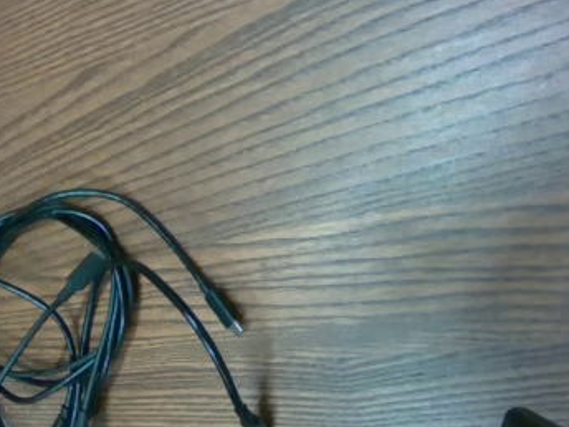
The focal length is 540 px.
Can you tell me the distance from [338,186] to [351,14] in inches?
3.31

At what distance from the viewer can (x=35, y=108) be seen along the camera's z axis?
34.0 centimetres

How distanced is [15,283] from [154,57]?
0.187m

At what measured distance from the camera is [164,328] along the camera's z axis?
1.053ft

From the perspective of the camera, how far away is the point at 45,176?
0.342 metres

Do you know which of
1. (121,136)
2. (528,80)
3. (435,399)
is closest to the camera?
(528,80)

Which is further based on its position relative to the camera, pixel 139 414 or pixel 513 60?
pixel 139 414

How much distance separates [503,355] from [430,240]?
63 mm

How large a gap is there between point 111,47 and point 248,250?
148 millimetres

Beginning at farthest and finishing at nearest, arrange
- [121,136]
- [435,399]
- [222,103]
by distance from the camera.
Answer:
[121,136] > [222,103] > [435,399]

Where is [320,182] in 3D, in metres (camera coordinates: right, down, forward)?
(0.018, -0.016, 0.281)

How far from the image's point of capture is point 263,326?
11.75 inches

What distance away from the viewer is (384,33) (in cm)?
26.5

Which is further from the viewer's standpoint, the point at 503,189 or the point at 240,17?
the point at 240,17

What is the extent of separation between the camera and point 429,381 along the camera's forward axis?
0.889 ft

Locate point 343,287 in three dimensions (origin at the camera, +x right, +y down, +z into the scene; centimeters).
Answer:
(3.0, 3.8, 28.2)

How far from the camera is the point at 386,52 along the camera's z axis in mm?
266

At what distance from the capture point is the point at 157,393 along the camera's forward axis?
32.6cm

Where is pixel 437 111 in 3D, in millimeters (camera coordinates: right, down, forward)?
(71, -47, 260)

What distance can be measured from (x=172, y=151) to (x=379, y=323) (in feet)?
0.490

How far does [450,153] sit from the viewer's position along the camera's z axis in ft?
0.852

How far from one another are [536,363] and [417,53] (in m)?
0.154

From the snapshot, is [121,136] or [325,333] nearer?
[325,333]
